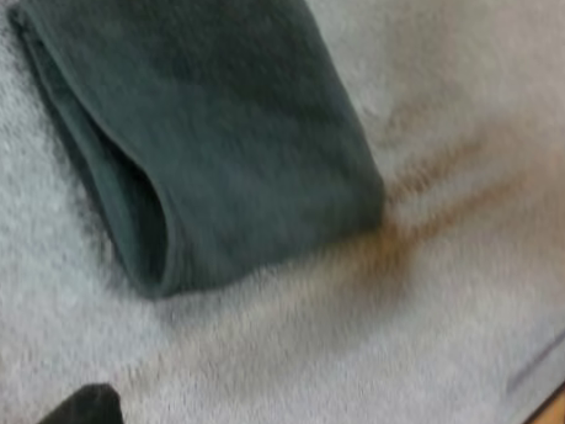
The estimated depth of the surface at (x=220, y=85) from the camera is 35.2 cm.
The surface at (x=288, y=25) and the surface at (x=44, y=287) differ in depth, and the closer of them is the surface at (x=44, y=287).
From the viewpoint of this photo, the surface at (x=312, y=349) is 34.8 cm away.
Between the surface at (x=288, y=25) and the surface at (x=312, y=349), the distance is 16.3 cm.
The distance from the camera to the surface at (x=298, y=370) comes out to 34.0 cm.
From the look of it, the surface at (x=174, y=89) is 33.7 cm from the camera.
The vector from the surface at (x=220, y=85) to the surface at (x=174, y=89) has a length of 2.5 cm.
